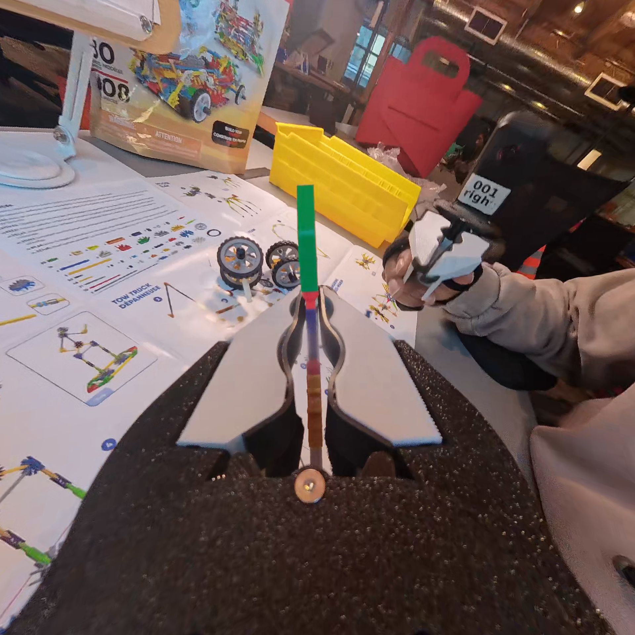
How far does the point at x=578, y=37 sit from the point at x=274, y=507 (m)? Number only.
7.35
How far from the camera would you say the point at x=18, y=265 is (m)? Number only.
0.21
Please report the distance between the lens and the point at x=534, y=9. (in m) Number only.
4.07
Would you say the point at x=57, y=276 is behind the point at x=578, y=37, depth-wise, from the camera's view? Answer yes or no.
No.
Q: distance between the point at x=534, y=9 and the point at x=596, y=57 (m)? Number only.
1.25
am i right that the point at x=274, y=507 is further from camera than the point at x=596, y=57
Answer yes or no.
No.
